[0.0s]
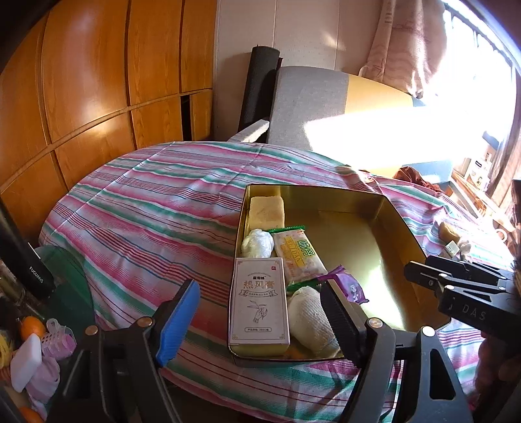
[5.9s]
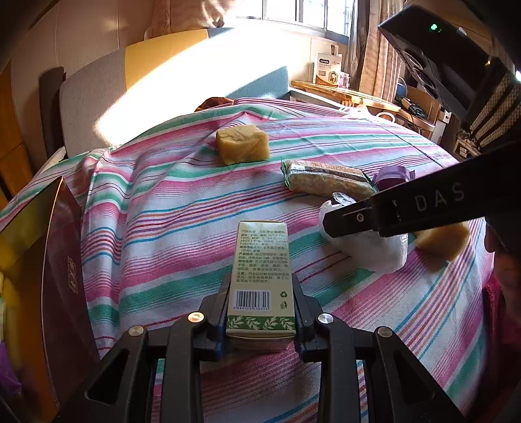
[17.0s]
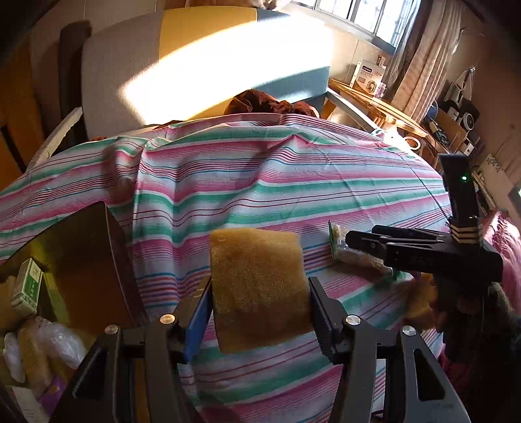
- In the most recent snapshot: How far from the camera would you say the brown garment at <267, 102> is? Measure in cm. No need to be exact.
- 51 centimeters from the camera.
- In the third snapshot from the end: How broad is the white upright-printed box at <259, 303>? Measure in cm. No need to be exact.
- 5 centimeters or so.
